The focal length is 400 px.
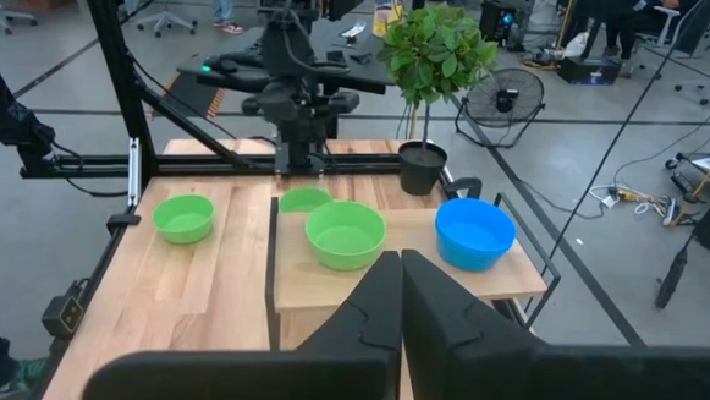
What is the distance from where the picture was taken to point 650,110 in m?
3.61

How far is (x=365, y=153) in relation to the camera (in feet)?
3.56

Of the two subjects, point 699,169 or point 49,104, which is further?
point 49,104

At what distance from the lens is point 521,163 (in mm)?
2728

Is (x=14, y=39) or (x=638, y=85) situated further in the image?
(x=638, y=85)

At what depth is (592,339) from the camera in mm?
1640

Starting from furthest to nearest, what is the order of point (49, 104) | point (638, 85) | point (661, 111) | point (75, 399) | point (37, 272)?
point (638, 85)
point (661, 111)
point (49, 104)
point (37, 272)
point (75, 399)

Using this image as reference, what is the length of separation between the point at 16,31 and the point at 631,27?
6.21 metres

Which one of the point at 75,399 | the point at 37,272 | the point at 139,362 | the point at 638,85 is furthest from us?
the point at 638,85

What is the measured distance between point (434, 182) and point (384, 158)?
16.6 cm

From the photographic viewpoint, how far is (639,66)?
440.6cm

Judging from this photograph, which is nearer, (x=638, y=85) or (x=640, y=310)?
(x=640, y=310)

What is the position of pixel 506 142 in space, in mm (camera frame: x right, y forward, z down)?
(1141, 2948, -432)

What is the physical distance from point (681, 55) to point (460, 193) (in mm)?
5531

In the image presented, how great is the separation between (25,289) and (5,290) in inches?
2.73

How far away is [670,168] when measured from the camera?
2768 millimetres

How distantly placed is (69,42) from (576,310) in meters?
4.76

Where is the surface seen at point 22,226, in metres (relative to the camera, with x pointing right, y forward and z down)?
(-1.607, 1.934, 0.130)

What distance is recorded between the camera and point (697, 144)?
3.13 meters

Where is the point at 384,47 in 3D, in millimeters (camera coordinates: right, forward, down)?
(60, 795, -308)

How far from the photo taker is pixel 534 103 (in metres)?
2.77

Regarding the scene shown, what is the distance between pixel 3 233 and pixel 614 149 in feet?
12.70

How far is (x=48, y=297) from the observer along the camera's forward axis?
1.63 metres
